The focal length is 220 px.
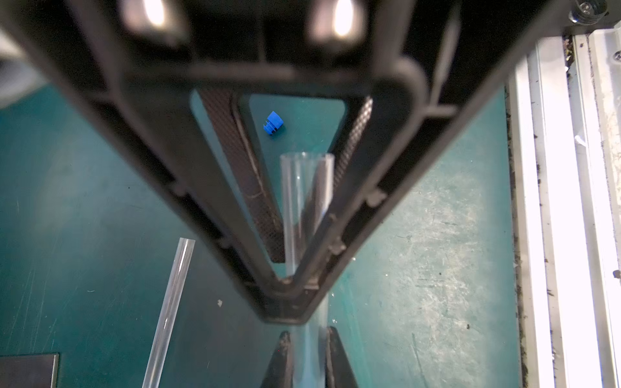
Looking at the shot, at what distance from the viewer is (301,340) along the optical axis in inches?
3.07

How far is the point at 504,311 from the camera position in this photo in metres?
0.175

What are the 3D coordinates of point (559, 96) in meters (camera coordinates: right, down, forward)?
(0.231, -0.099, 0.199)

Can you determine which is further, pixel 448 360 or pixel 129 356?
pixel 129 356

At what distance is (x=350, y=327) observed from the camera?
19.2 cm

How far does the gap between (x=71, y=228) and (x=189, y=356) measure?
21.3 cm

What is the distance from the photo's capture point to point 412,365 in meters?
0.179

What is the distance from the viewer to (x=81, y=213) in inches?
10.49

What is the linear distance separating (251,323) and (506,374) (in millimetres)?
213

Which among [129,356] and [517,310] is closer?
[517,310]

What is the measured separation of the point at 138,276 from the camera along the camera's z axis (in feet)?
0.776

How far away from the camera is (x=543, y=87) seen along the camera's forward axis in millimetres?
203

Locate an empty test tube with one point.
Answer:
[308,188]

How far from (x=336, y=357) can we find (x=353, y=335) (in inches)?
5.22

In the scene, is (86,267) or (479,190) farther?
(86,267)

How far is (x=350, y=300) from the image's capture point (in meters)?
0.196

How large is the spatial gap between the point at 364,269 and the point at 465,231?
3.69 inches

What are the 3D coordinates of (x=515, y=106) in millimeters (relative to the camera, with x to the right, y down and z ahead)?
(196, -92, 204)
